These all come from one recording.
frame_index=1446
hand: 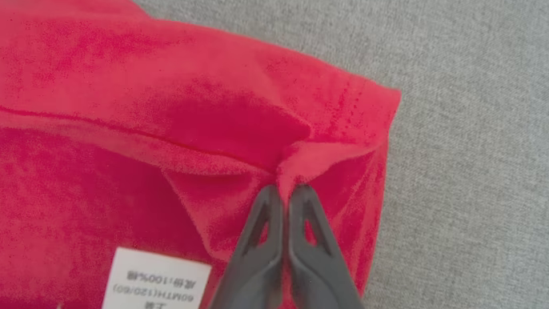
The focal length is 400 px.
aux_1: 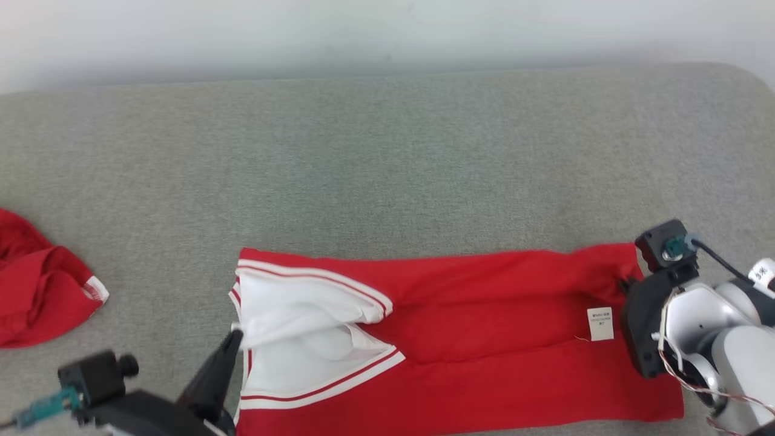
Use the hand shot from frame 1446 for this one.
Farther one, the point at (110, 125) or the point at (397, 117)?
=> point at (397, 117)
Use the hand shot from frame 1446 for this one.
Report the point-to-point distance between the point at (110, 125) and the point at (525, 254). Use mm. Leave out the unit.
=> 162
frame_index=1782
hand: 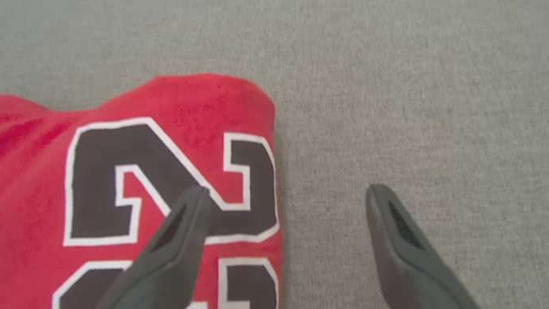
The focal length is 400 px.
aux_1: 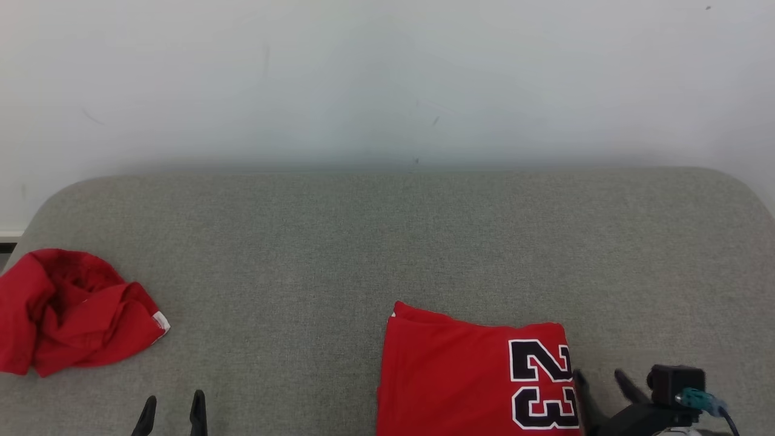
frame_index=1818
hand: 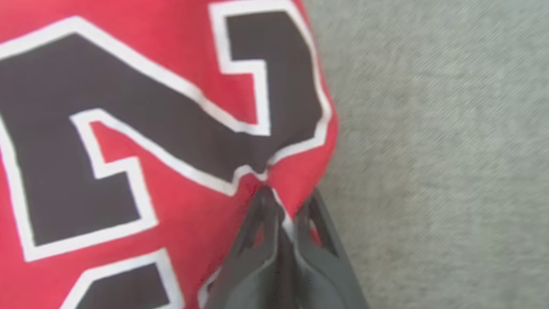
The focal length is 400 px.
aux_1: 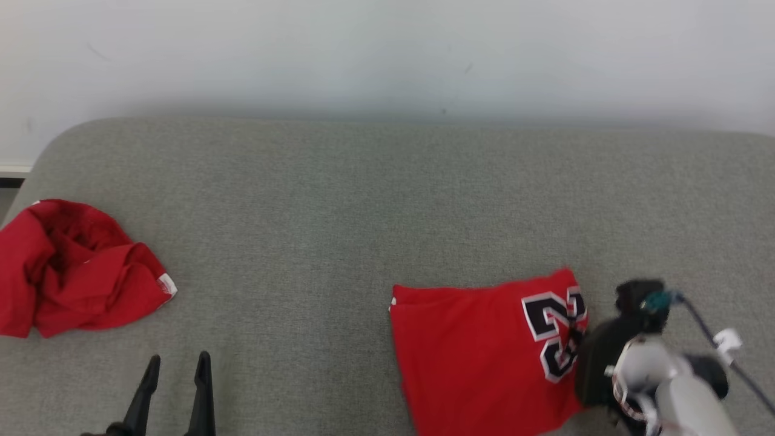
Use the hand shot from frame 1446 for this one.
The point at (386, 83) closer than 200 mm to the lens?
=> Yes
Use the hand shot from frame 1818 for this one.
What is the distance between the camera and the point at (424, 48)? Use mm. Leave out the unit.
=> 125
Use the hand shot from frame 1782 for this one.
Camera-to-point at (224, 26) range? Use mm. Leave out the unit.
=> 258
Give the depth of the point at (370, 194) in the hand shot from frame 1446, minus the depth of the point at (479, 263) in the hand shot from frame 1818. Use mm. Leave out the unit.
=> 27
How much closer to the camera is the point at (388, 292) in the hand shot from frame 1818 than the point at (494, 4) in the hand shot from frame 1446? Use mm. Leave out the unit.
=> 61
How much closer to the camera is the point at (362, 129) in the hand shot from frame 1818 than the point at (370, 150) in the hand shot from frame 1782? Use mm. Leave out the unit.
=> 62
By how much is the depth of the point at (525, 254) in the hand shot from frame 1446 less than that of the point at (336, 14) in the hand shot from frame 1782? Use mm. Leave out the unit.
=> 96
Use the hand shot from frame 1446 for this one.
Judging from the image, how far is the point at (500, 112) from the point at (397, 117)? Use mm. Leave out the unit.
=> 49
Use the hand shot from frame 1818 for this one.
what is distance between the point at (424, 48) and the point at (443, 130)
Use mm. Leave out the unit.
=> 28
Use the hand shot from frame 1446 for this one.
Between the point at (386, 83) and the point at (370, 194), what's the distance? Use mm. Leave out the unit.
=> 46
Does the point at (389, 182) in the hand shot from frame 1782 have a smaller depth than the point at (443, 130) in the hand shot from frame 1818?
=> No
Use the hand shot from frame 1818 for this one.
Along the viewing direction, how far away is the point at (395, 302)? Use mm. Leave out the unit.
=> 108
